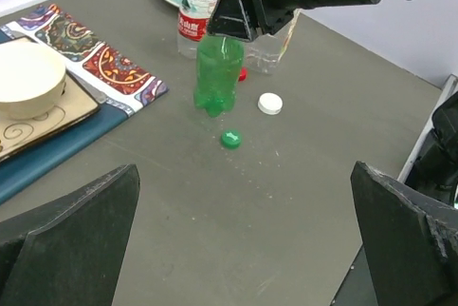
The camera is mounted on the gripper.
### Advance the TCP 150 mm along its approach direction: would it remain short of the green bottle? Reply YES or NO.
YES

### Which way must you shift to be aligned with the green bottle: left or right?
I'm going with left.

